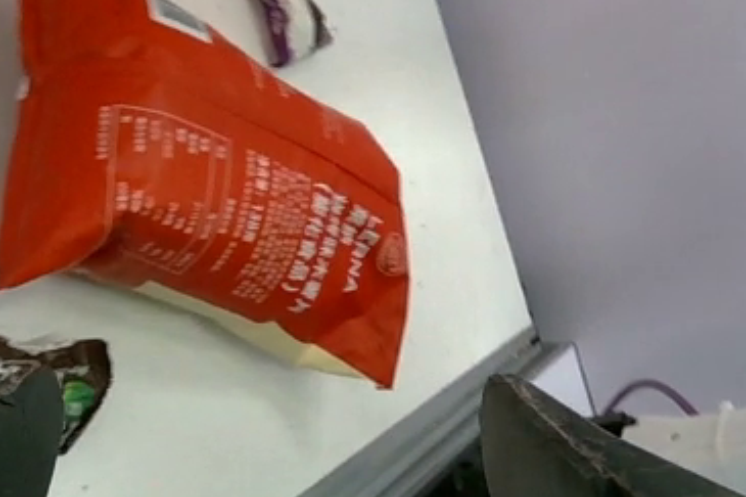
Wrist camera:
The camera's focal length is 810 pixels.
What's the distance from my viewpoint to the red-orange chip bag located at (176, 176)? Round it.
=> 35 cm.
Which side of the fingers is the red-orange chip bag on, and how far over? Round it.
=> 5 cm left.
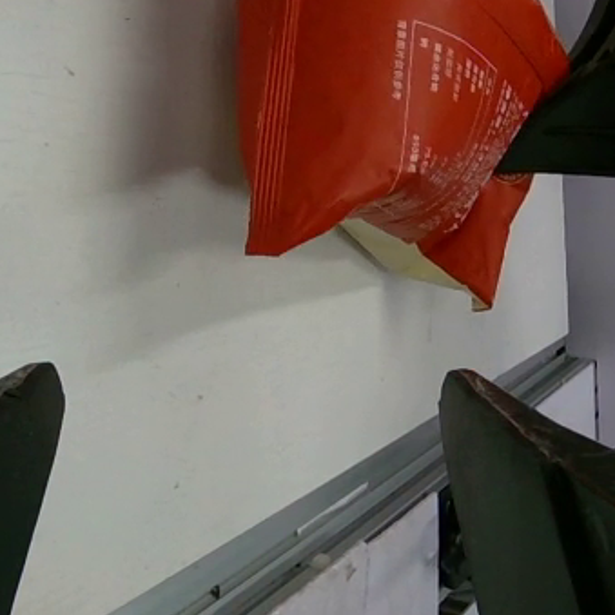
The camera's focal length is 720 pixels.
What's the distance from my viewpoint to the chip bag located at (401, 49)? Round it.
=> 24 cm.
Which side of the fingers is the chip bag on, and how far over? Round it.
=> 5 cm right.
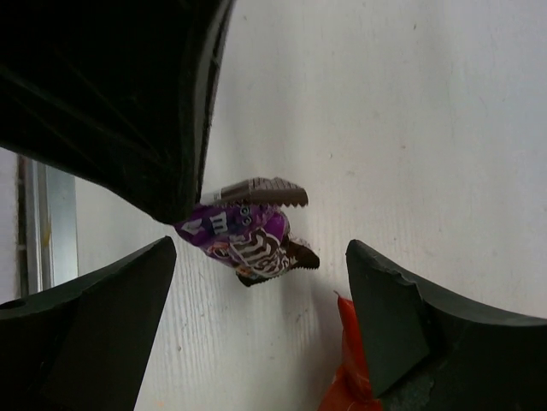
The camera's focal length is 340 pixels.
What's the distance from my viewpoint to the packet located at (238, 224)? Round it.
=> 13 cm.
Which side of the fingers is the red-orange chip bag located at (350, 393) on, and how far over? Round it.
=> 5 cm right.
